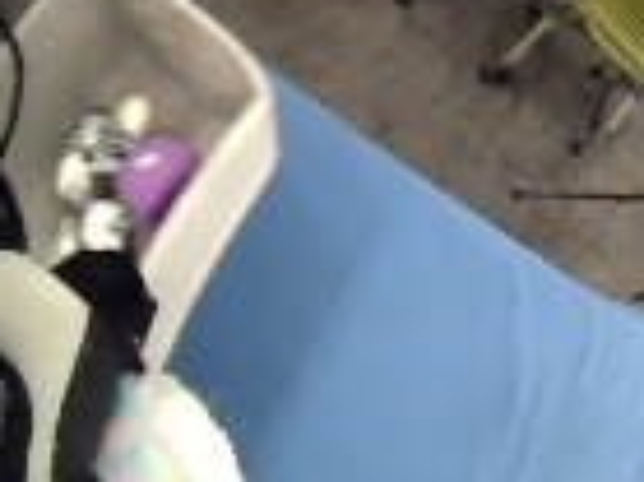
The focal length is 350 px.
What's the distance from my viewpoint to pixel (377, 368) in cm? 39.1 cm.
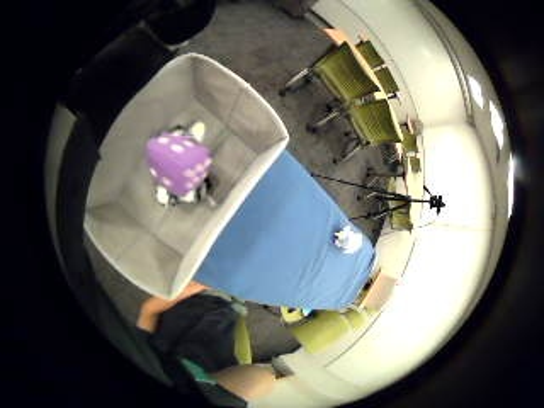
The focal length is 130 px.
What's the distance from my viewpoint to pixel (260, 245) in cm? 33.5 cm.
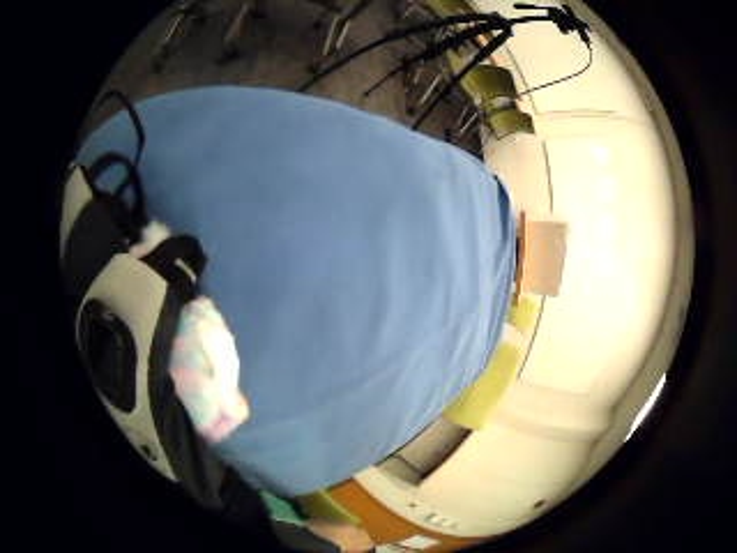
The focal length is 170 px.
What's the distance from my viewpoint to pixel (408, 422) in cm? 18.3 cm.
